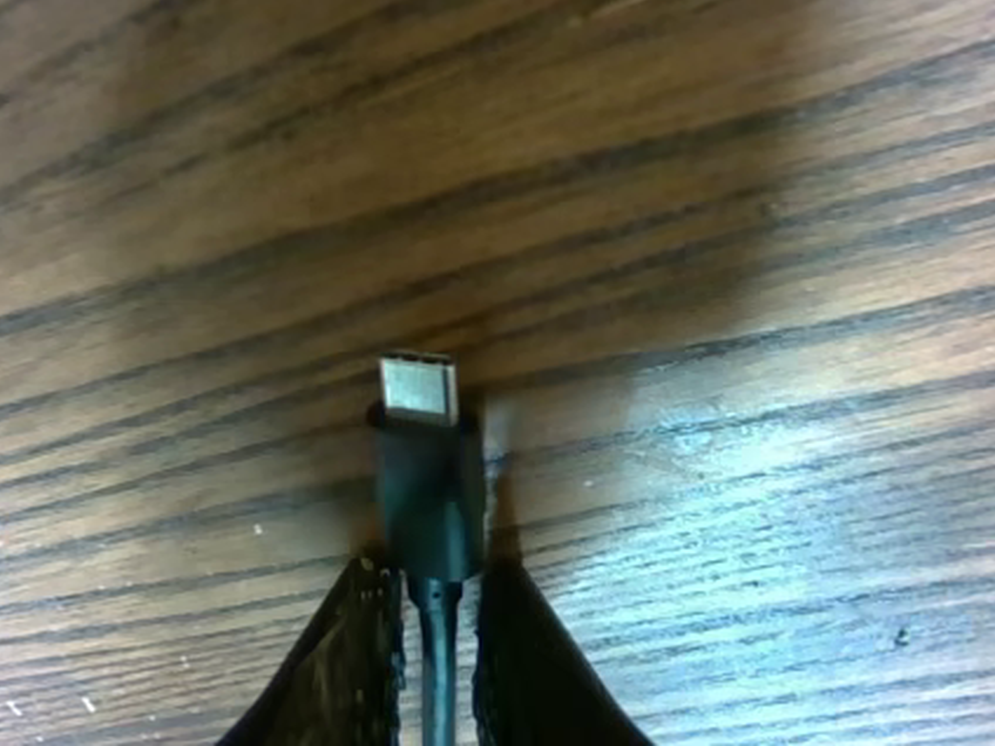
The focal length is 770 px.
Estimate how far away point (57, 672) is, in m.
0.112
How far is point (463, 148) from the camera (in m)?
0.072
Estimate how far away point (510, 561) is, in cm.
9.1
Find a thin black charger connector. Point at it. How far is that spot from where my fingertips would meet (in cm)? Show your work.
Where the fingertips would meet: at (451, 600), depth ≈ 9.5 cm
Thin black charger connector: at (430, 472), depth ≈ 8.2 cm
Ahead = object depth − fingertip depth = 8.2 − 9.5 = -1.3 cm
Right of the fingertips ≈ -0.2 cm
Down from the fingertips ≈ -1.9 cm
Distance = √(ahead² + right² + down²) = √((-1.3)² + (-0.2)² + (-1.9)²) = 2.3 cm
